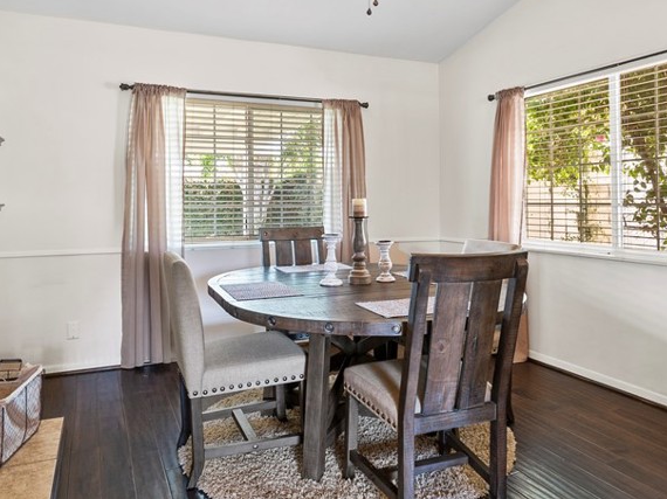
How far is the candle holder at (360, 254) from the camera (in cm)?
280.8
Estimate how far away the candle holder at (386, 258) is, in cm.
293.2
